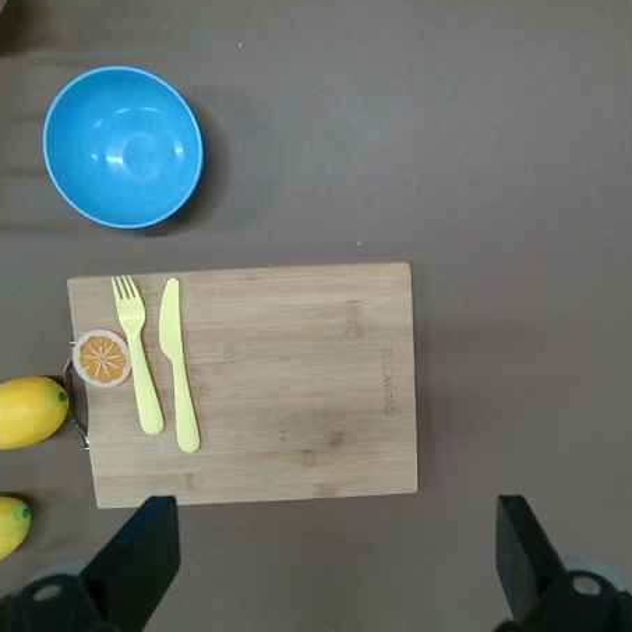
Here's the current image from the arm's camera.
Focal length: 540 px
The range from the camera to the orange located at (99,356) is 52.2 cm.
From the hand's current position, the orange located at (99,356) is to the left.
The cutting board located at (302,352) has a depth from the camera of 53.1 cm.
Measured against the claw, the cutting board located at (302,352) lies left.
